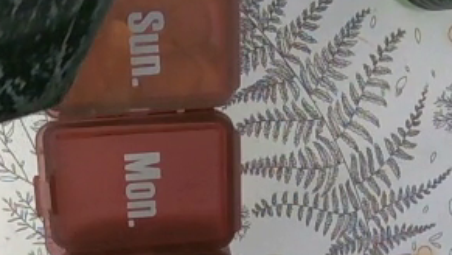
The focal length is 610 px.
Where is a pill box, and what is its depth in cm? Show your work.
Location: (139, 185)
Edge pixels: (37, 193), (238, 179)
Apparent size = sqrt((238 - 37)**2 + (193 - 179)**2) = 201 px
True size ~ 4.0 cm
Distance from the camera = focal length * true size / apparent size = 610 * 4.0 / 201 = 12.1 cm
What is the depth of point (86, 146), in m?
0.115
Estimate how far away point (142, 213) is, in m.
0.120
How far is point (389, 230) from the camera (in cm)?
29.8
